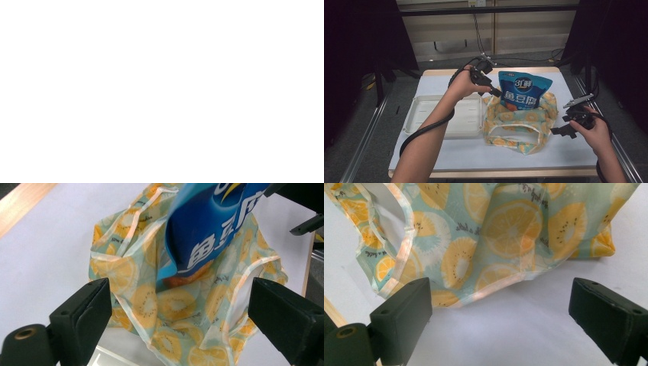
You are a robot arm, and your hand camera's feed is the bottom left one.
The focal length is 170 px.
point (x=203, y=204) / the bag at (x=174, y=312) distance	14.6 centimeters
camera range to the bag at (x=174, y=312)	22.4 centimeters
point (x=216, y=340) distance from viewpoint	20.5 centimeters
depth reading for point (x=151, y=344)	18.7 centimeters
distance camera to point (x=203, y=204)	11.3 centimeters
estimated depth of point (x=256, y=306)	8.9 centimeters
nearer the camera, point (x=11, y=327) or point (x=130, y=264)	point (x=130, y=264)
